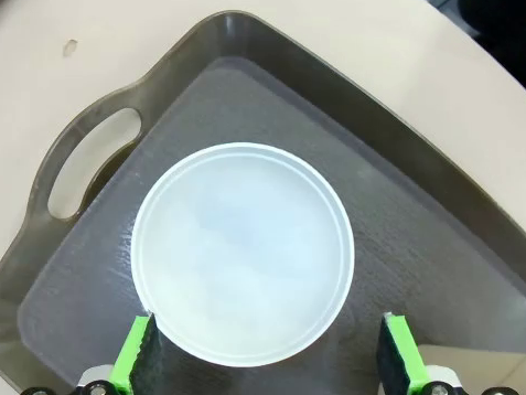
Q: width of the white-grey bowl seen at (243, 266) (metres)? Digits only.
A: 0.112
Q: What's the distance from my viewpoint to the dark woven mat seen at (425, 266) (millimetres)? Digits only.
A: 262
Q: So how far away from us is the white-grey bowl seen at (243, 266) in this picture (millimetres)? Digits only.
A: 229
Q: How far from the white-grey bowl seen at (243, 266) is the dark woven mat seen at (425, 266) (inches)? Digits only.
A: 5.0
